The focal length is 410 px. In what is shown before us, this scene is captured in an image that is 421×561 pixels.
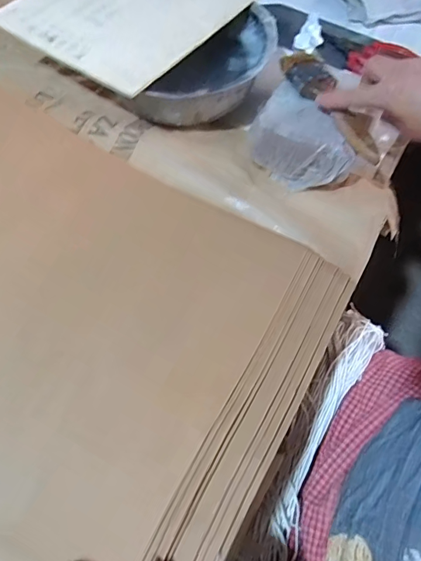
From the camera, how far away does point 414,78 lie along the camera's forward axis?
0.35 meters

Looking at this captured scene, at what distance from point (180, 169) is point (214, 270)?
13.1 cm

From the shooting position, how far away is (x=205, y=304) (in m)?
0.42

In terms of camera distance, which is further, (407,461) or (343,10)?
(343,10)

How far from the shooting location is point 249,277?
0.41 meters

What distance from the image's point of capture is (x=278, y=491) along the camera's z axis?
0.44m

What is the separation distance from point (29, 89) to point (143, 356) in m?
0.41

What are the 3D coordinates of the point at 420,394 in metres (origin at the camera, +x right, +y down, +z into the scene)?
(0.215, 0.117, 0.426)

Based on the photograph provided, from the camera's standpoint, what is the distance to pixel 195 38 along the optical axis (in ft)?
1.60

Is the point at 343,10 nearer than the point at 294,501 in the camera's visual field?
No

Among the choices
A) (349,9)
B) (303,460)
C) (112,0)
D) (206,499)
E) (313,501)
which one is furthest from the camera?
(349,9)

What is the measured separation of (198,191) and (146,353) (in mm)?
188

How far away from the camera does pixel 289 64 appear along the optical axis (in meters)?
0.46

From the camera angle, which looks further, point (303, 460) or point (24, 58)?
point (24, 58)

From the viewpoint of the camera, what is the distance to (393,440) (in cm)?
36.0

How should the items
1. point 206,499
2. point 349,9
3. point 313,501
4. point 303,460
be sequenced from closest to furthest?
point 206,499, point 313,501, point 303,460, point 349,9

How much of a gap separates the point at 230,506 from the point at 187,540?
1.53 inches

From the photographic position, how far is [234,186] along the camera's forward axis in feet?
1.54

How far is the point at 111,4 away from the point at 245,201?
0.32 m

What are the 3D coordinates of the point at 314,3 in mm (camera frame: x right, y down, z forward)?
(172, -459, 676)

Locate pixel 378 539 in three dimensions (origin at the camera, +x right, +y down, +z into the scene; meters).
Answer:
(0.122, 0.189, 0.301)

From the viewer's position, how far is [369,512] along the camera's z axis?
32.0cm

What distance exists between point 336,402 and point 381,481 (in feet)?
0.46
